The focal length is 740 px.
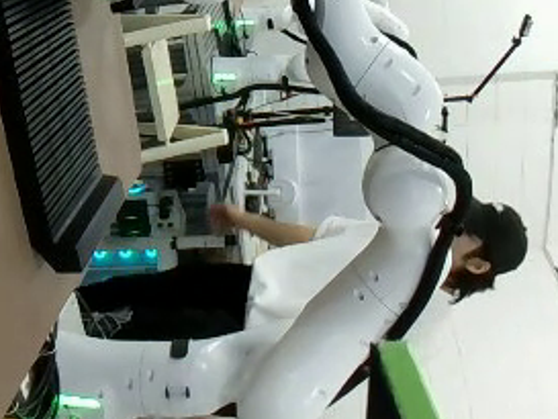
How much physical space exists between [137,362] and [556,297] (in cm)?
407.7

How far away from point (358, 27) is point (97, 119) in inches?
13.44

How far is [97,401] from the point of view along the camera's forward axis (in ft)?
3.28

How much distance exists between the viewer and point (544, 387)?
3832mm

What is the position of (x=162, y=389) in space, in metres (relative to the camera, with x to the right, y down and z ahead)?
(-0.156, 0.252, 1.004)

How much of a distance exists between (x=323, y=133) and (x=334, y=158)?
0.10 m

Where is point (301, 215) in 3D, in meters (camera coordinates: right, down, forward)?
(0.091, 0.025, 2.921)

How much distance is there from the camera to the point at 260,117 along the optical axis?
2657 mm

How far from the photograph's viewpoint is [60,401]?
98.6 cm

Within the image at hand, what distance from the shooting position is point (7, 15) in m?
0.62

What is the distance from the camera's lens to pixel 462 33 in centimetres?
438.0

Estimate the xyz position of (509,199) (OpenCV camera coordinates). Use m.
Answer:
(1.570, -0.055, 4.876)

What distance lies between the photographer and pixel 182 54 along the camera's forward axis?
245.0 centimetres

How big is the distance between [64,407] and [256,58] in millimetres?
1971

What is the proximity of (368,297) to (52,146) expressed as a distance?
0.44 m

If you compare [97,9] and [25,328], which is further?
[97,9]

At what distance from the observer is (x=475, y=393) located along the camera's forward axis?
3886 millimetres

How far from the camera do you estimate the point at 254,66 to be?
273.3 cm

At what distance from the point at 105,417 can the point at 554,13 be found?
13.471 ft
